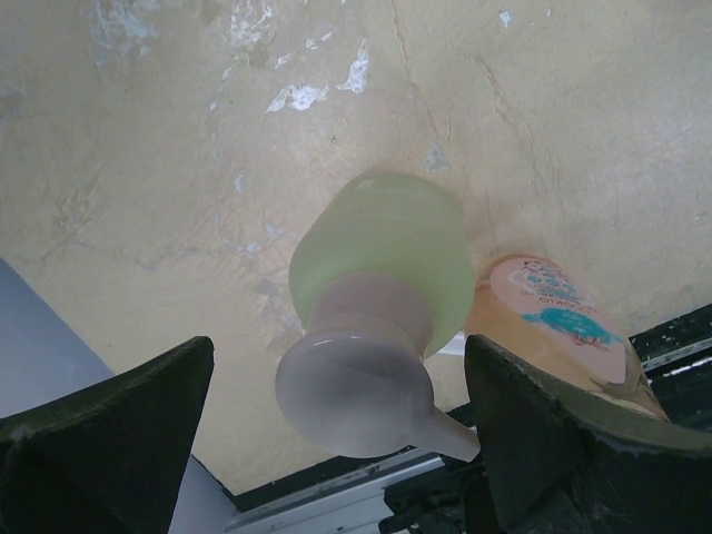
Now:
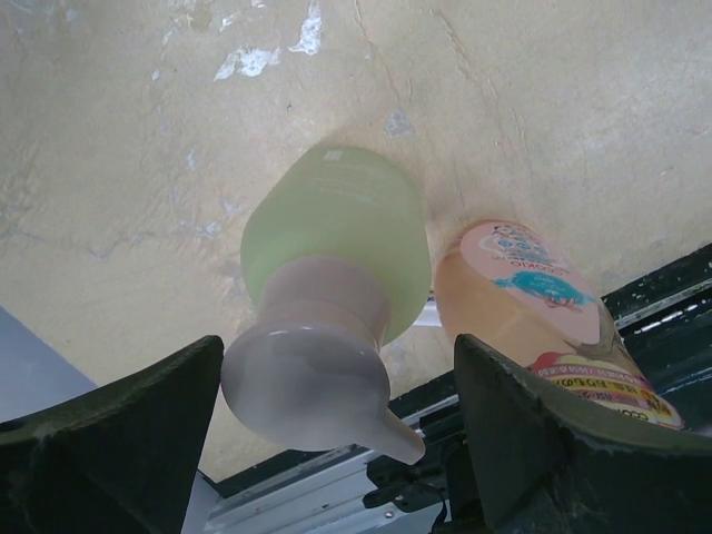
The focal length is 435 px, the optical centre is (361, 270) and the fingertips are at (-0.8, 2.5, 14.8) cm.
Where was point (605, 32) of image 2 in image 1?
[641, 82]
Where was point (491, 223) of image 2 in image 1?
[521, 258]
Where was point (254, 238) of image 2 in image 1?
[304, 257]
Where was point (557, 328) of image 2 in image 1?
[583, 366]
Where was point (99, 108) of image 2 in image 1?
[160, 133]
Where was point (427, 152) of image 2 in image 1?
[462, 188]
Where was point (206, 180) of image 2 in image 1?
[250, 203]
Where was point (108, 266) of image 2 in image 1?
[153, 277]
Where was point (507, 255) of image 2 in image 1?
[536, 291]
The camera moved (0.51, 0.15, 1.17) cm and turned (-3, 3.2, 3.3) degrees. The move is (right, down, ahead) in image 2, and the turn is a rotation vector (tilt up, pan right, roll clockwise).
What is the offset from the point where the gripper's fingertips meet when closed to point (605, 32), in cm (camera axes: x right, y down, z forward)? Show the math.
Match in image 1: (641, 82)
Lens distortion: small
Without the rotation = (641, 82) rotated by (3, -3.2, -3.3) degrees = (603, 46)
Shift in y = 46 − 32 = 14 px
Pixels from centre = 46 − 270 = -224 px
Depth = (focal length × move down − pixels from centre × move ahead) / shift = (435 × 0.15 − (-224) × 1.17) / 14 = (65.25 − (-262.08)) / 14 = 327.33 / 14 = 23.4 cm
Right of the camera ≈ 13.4 cm
Down from the camera ≈ -13.0 cm
From the fingertips = (right, down, depth) − fingertips = (13.4, -13.0, 23.4) − (-0.8, 2.5, 14.8) = (14.2, -15.5, 8.6) cm
Between the fingers? no
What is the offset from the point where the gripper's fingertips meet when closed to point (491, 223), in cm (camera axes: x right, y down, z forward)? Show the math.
Match in image 1: (521, 258)
Lens distortion: small
Without the rotation = (521, 258) rotated by (3, -3.2, -3.3) degrees = (493, 227)
Shift in y = 227 − 223 = 4 px, too small to triangulate
Depth by eye ≈ 27.3 cm
Right of the camera = (x − centre x) × depth / focal length = (491 − 361) × 27.3 / 435 = 8.2 cm
Down from the camera = (y − centre y) × depth / focal length = (223 − 270) × 27.3 / 435 = -2.9 cm
From the fingertips = (right, down, depth) − fingertips = (8.2, -2.9, 27.3) − (-0.8, 2.5, 14.8) = (9.0, -5.4, 12.5) cm
Between the fingers? no
